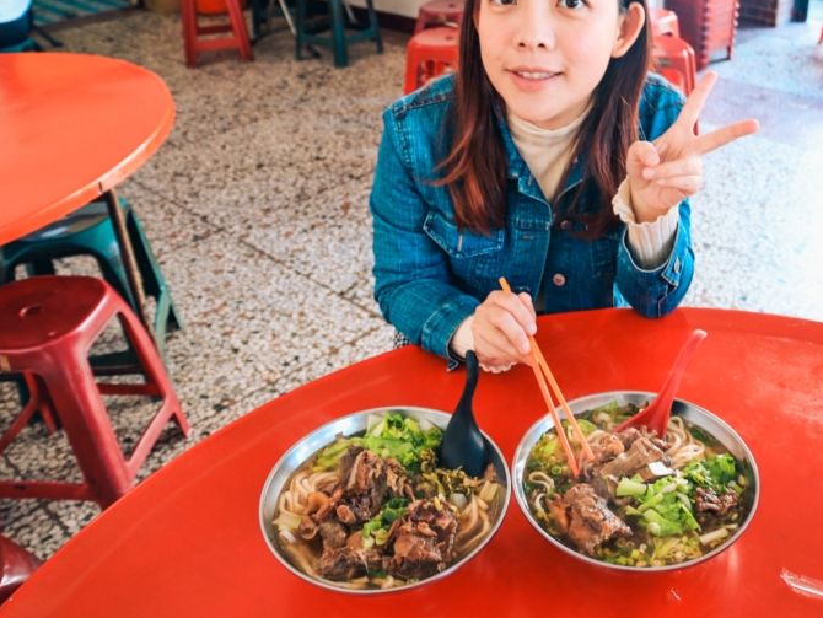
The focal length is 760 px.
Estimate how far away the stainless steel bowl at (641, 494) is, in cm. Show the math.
Opposite edges: (514, 480), (758, 480)
True size: about 28.3 cm
Size in pixels = 758 - 514 = 244 px
Depth = focal length * true size / size in pixels = 760 * 28.3 / 244 = 88.1 cm
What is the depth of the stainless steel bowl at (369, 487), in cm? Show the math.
Opposite edges: (260, 497), (510, 495)
True size: about 27.7 cm
Size in pixels = sqrt((510 - 260)^2 + (497 - 495)^2) = 250 px
Depth = focal length * true size / size in pixels = 760 * 27.7 / 250 = 84.2 cm
